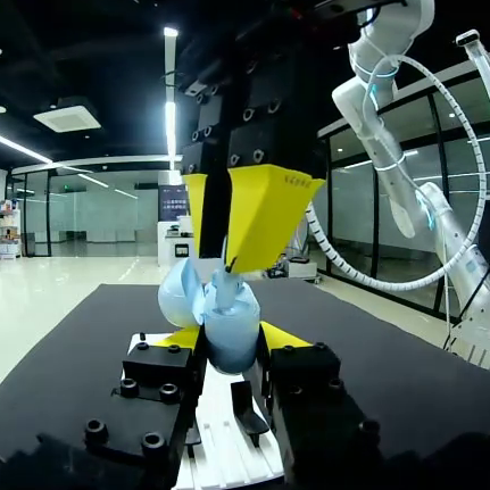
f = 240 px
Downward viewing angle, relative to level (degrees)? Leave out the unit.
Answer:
5
